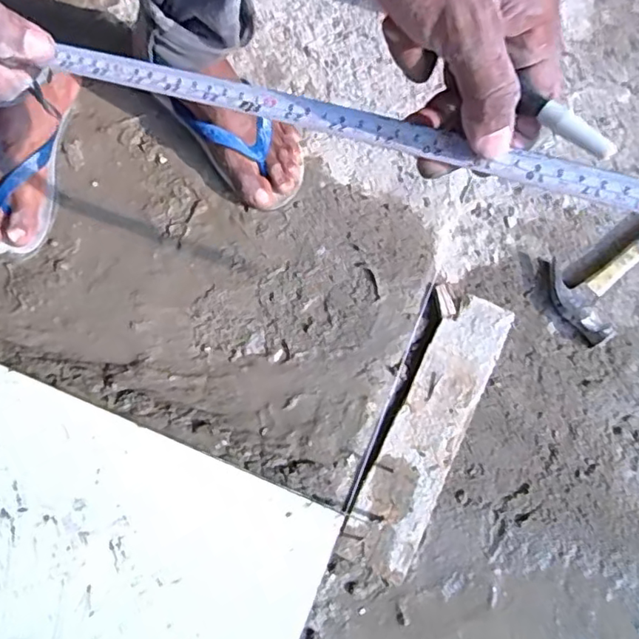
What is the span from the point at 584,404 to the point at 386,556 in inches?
10.32

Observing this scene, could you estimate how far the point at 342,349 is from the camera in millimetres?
607

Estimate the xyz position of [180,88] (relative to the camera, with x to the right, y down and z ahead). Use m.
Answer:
(-0.079, -0.131, 0.323)

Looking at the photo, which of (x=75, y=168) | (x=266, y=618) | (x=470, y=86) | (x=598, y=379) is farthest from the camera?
(x=75, y=168)

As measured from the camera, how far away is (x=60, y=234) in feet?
2.170

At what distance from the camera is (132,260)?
0.649 m

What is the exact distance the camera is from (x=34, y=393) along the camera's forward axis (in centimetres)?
56.4

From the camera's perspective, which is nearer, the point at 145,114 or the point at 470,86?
the point at 470,86

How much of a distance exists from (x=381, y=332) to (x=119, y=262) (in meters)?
0.308

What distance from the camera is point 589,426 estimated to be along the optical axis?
597mm

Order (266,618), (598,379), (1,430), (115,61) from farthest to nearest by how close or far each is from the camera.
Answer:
(598,379) > (1,430) > (266,618) > (115,61)

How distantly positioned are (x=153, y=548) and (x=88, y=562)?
59mm

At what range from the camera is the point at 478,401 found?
0.590m

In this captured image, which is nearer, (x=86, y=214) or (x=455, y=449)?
(x=455, y=449)

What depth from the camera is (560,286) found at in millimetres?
624

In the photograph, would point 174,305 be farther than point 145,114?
No

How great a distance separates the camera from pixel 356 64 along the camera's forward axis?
2.364ft

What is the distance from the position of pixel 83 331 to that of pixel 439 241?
0.406 metres

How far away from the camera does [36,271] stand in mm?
643

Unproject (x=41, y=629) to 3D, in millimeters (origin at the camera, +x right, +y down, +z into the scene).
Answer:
(-241, 269, 495)

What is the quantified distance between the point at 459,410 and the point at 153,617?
13.62 inches

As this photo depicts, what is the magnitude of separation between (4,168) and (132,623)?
0.491 m

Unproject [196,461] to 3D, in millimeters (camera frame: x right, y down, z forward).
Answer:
(-117, 135, 543)
